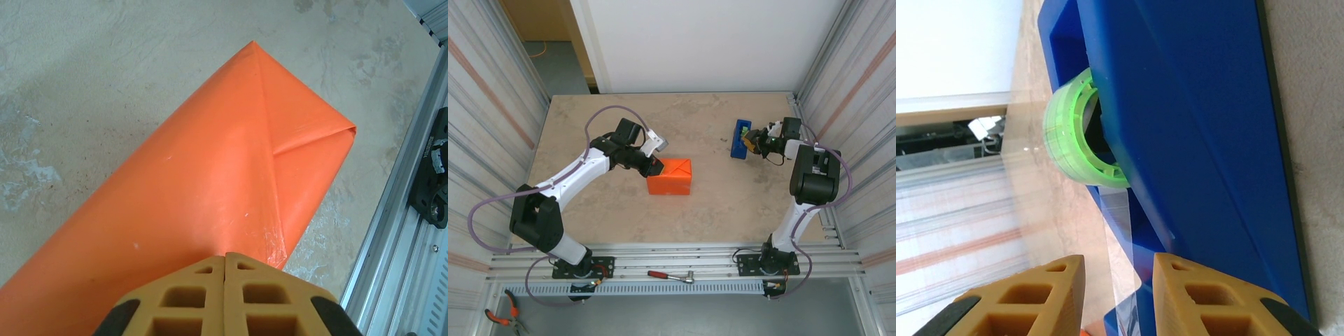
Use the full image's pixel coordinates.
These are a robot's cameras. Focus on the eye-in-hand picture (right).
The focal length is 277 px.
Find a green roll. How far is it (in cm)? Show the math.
Location: (1082, 130)
Edges: (1061, 87), (1094, 186)
Size in the image = √((1094 − 1061)² + (186 − 87)²) = 104 px
Actual size ≈ 3.3 cm
Distance = focal length × actual size ÷ size in the image = 277 × 3.3 ÷ 104 = 8.8 cm
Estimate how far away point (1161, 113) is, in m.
0.077
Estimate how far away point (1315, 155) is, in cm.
9.5
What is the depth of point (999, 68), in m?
0.564
